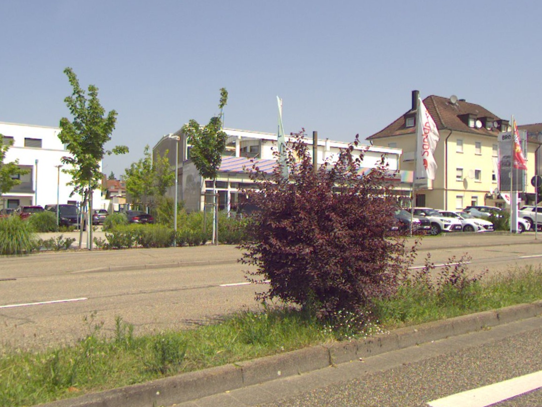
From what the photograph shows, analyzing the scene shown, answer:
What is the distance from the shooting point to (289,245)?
494 centimetres

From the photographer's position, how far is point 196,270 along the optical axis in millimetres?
11729

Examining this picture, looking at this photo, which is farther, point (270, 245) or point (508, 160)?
point (508, 160)

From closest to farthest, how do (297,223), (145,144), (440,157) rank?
(297,223), (145,144), (440,157)

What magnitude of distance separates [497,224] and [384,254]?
3036 cm

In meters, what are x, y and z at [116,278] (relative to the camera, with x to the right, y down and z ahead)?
(-3.25, 1.52, 10.07)

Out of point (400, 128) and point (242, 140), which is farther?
point (400, 128)

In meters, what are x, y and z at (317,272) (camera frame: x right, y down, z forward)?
(0.45, 0.66, 5.09)

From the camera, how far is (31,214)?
1072 inches

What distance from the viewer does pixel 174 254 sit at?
13945mm

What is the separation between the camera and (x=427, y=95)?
59.1 m

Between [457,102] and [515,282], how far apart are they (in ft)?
189

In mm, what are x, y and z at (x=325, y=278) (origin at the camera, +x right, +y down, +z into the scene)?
(534, 723, 5117)

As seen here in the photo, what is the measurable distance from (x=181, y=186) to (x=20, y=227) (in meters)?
19.5

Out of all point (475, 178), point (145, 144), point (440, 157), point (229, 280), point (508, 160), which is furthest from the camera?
point (475, 178)

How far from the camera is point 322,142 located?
138 ft

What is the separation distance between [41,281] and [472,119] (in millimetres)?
56030

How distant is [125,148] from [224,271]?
6.05 m

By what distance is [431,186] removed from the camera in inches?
2131

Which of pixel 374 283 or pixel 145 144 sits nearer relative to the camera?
pixel 374 283

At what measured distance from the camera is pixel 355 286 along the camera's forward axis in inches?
203

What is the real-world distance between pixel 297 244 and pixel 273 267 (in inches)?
14.7

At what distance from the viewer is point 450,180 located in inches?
2145
